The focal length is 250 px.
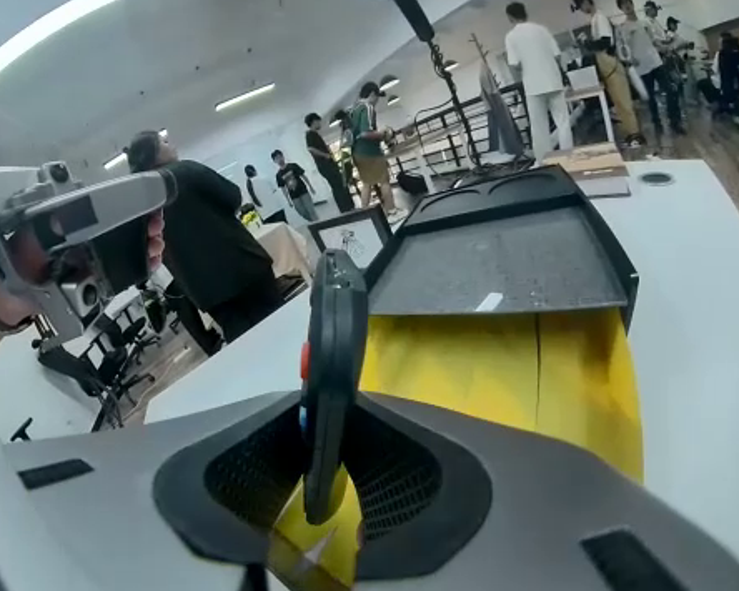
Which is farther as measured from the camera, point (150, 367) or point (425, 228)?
point (150, 367)

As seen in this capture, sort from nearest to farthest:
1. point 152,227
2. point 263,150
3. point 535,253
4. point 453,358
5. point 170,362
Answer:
point 152,227 → point 535,253 → point 453,358 → point 170,362 → point 263,150

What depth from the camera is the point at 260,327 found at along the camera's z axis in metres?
0.413

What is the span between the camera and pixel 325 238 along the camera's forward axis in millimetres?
414

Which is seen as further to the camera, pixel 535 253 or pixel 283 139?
pixel 283 139

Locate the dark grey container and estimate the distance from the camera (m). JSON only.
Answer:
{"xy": [501, 262], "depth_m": 0.194}

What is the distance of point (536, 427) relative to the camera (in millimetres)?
140

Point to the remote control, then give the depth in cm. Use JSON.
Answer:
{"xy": [332, 343], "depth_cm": 7.0}

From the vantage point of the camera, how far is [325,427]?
75 mm

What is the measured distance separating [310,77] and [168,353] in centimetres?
593.5

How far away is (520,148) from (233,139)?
213.90 inches

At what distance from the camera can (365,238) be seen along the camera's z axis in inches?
14.28

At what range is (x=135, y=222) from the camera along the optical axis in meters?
0.133

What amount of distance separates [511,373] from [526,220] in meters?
0.144

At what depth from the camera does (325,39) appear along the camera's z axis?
3252 mm

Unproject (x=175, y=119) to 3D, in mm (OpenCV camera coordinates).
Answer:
(-3958, -3707, 3544)

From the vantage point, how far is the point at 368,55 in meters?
3.133

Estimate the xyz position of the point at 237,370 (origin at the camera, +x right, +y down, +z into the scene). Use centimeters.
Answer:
(-18.8, 11.3, 32.9)

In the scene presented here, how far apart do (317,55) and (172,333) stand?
584.3 cm

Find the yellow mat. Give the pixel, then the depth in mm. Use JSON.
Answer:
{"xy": [510, 372], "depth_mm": 179}
